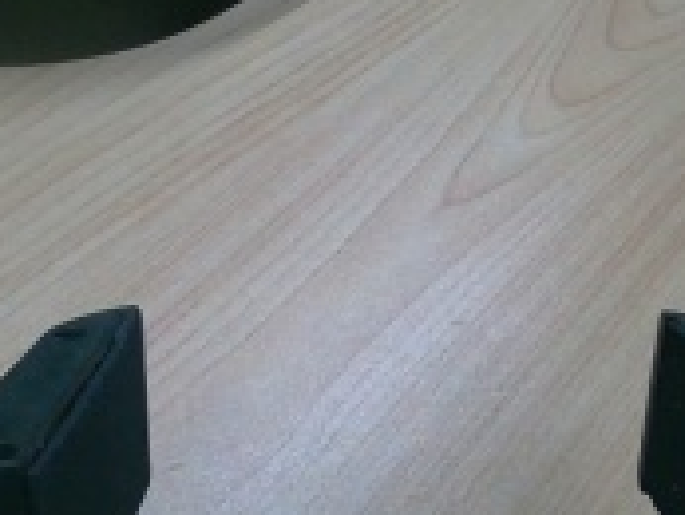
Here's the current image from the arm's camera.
what's the real distance the spot at <671, 61> to the spot at <524, 421>
Report lengths in m. Format: JSON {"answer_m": 0.121}
Need the closer of the spot at <61, 196> and the spot at <524, 421> to the camera. Format: JSON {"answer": "spot at <524, 421>"}
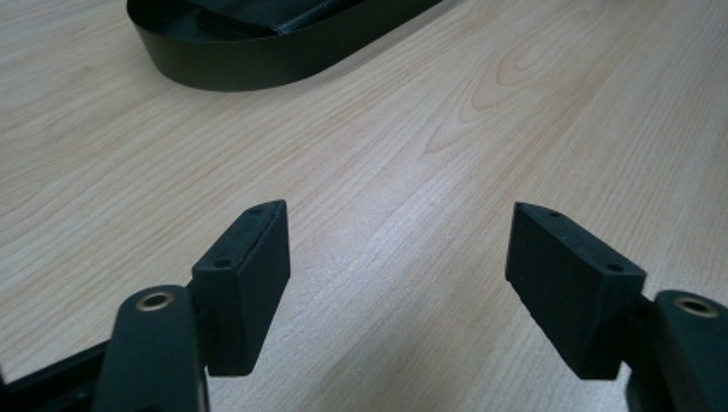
what's the real distance the spot at <84, 208> to the spot at <658, 84>
Report lengths in m. Format: JSON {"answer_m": 0.313}
Need the closer of the spot at <438, 31> and the spot at <84, 292> to the camera. Format: JSON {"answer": "spot at <84, 292>"}
